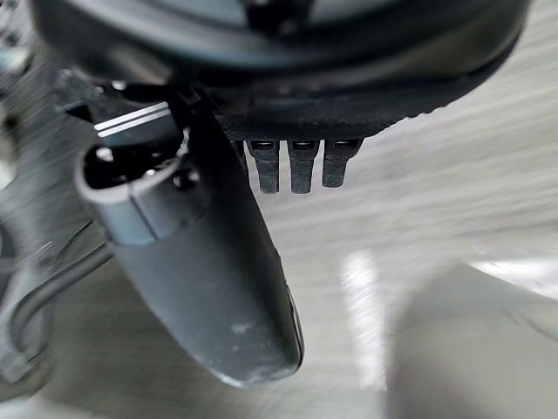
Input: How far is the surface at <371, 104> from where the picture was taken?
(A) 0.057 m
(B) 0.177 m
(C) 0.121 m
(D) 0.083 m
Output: A
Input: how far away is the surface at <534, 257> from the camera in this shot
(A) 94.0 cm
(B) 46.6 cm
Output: B
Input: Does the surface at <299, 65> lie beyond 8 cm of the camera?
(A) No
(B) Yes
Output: A
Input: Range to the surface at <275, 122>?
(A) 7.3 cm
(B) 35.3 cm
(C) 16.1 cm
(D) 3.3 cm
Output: A
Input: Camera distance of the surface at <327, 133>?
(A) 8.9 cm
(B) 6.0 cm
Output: A
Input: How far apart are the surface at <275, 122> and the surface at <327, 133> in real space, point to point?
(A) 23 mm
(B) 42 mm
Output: A
